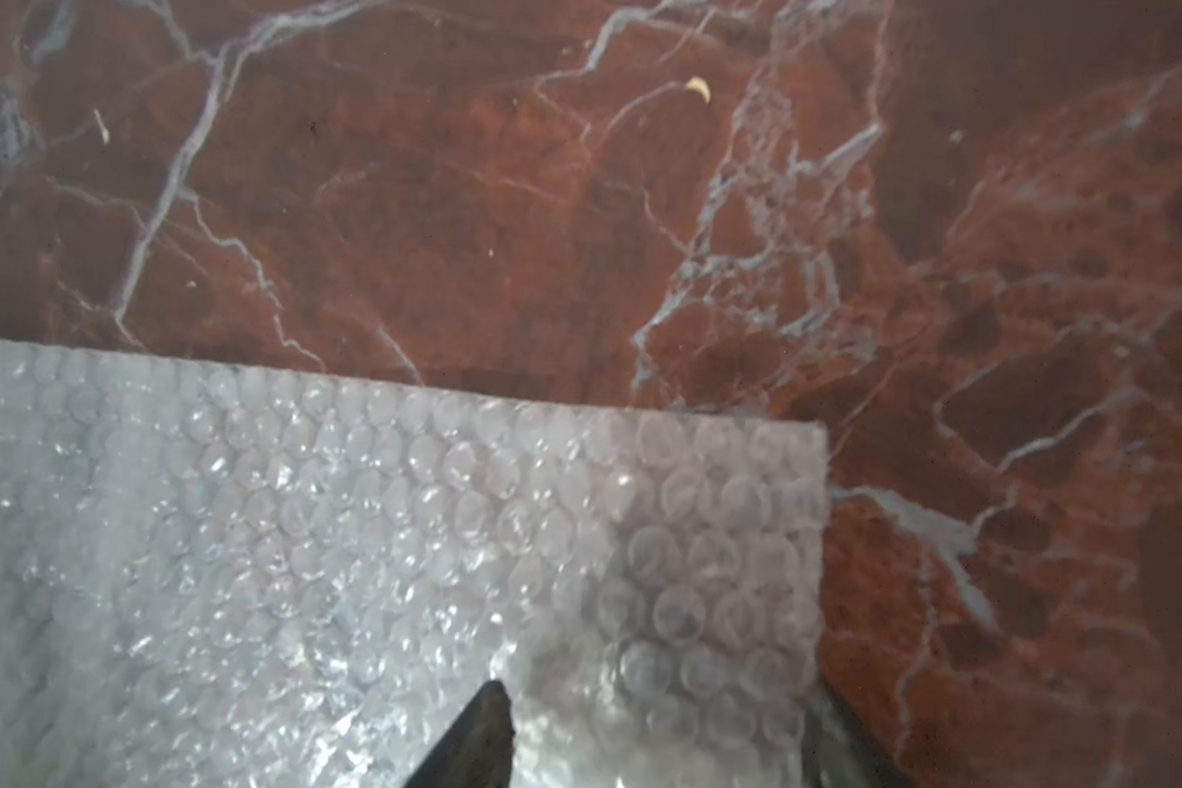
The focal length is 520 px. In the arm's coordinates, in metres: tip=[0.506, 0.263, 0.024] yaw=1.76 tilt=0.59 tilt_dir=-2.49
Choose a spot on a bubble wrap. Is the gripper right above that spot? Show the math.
Bubble wrap: pixel (242, 565)
Going straight down, the gripper lands at: (667, 683)
Error right in the image ~ -0.111 m
Error up in the image ~ 0.014 m
Image right, in the arm's axes = (cos(yaw), sin(yaw)) = (cos(1.76), sin(1.76)) = (-0.188, 0.982)
Image up, in the arm's axes = (-sin(yaw), cos(yaw)) = (-0.982, -0.188)
Move = error right * image right + error up * image up = -0.111 * (-0.188, 0.982) + 0.014 * (-0.982, -0.188) = (0.007, -0.112) m
Target = tip + move = (0.506, 0.263) + (0.007, -0.112) = (0.513, 0.151) m
Distance to move = sqrt(0.007**2 + (-0.112)**2) = 0.112 m
Lined up (within 0.02 m)? 0.112 >= 0.02, so no
